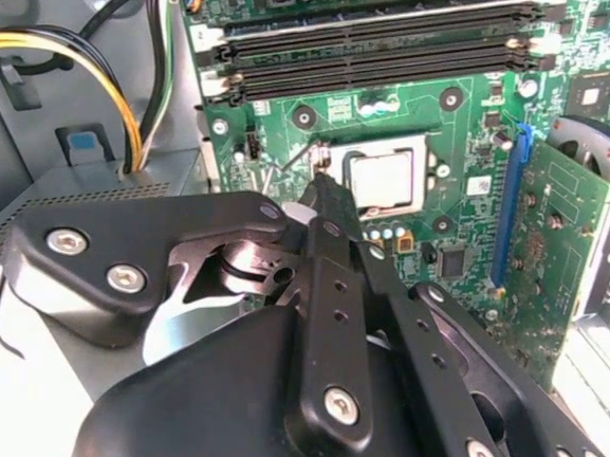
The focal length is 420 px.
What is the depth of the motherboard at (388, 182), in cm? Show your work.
True size ≈ 18.7 cm
Edges: (211, 182), (605, 182)
Size in the image = 605 − 211 = 394 px
Distance from the camera = focal length × true size ÷ size in the image = 420 × 18.7 ÷ 394 = 19.9 cm
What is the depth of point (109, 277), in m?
0.071
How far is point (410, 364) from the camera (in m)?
0.084
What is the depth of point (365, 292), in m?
0.112
